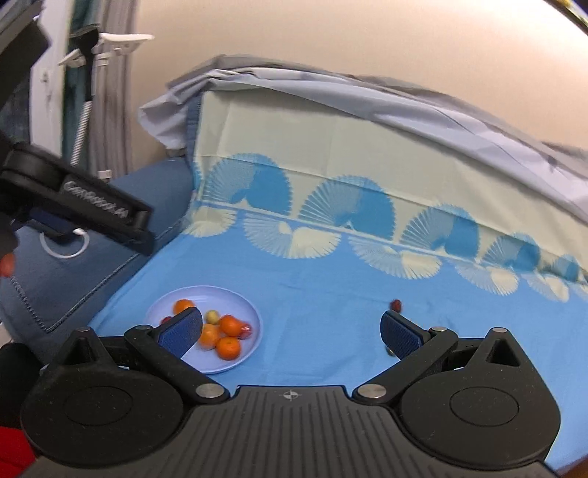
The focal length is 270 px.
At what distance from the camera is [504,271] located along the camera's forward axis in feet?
2.277

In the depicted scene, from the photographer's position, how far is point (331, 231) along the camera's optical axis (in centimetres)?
77.0

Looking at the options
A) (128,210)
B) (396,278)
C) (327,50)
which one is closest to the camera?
(128,210)

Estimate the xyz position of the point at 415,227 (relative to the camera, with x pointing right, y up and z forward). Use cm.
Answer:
(35.8, 5.6, 74.3)

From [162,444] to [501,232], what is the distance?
0.952 metres

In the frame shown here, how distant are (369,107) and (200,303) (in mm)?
628

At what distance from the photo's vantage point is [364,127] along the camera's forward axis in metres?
0.684

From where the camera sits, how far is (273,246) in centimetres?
70.2

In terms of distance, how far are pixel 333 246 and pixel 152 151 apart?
85.5cm

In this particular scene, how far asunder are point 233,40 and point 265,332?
3.090ft

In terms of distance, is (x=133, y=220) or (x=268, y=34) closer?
(x=133, y=220)

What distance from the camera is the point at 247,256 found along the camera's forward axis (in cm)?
65.7

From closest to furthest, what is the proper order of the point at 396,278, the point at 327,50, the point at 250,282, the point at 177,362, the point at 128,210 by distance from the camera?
the point at 177,362 → the point at 128,210 → the point at 250,282 → the point at 396,278 → the point at 327,50

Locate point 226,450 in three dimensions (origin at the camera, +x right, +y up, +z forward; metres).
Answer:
(-0.012, -0.037, 0.038)

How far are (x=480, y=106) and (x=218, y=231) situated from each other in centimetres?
96.0

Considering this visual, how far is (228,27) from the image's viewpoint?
73.2 cm

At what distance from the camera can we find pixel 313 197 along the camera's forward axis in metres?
0.759

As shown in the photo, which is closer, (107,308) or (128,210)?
(128,210)

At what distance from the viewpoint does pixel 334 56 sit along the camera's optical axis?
2.403ft

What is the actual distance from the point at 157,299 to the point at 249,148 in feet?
1.583

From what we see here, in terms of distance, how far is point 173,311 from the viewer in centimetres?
44.6

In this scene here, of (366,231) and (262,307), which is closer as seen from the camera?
(262,307)

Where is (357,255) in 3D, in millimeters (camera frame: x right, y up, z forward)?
(169, -22, 705)
